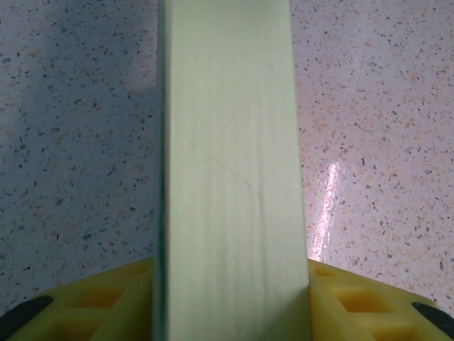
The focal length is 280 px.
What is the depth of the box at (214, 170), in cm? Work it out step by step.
Physical size ≈ 3.6 cm
Opposite edges: (164, 170), (300, 170)
Apparent size = 300 - 164 = 136 px
Depth = focal length · physical size / apparent size = 280 · 3.6 / 136 = 7.4 cm
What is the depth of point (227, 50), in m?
0.08
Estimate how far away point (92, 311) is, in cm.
5.9
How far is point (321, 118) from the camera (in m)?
0.20
